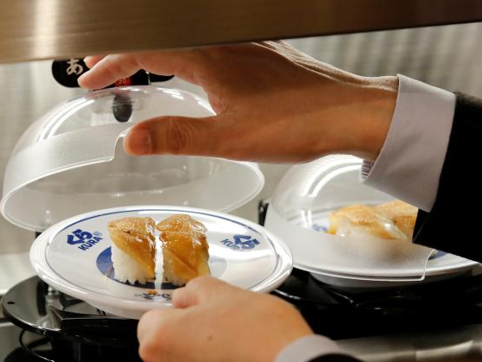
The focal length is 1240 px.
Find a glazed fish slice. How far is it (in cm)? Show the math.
Location: (183, 249)
Edges: (180, 215), (187, 282)
Apparent span = √((187 − 180)² + (282 − 215)²) = 67 px
Actual span ≈ 3.8 cm
Distance = focal length × actual span ÷ apparent span = 1240 × 3.8 ÷ 67 = 70.3 cm
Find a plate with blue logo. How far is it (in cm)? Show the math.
Location: (95, 270)
Edges: (33, 263), (289, 255)
Apparent span = √((289 − 33)² + (263 − 255)²) = 256 px
Actual span ≈ 14.8 cm
Distance = focal length × actual span ÷ apparent span = 1240 × 14.8 ÷ 256 = 71.7 cm
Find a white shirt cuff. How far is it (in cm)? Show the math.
Location: (414, 145)
Edges: (400, 199), (429, 85)
Apparent span = √((429 − 400)² + (199 − 85)²) = 118 px
Actual span ≈ 6.1 cm
Distance = focal length × actual span ÷ apparent span = 1240 × 6.1 ÷ 118 = 64.1 cm
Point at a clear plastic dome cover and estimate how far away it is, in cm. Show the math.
Location: (102, 166)
Edges: (6, 166), (252, 163)
Apparent span = √((252 − 6)² + (166 − 163)²) = 246 px
Actual span ≈ 15.0 cm
Distance = focal length × actual span ÷ apparent span = 1240 × 15.0 ÷ 246 = 75.6 cm
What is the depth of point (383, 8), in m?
0.518
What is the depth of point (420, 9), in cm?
52.2
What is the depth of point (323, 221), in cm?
80.5
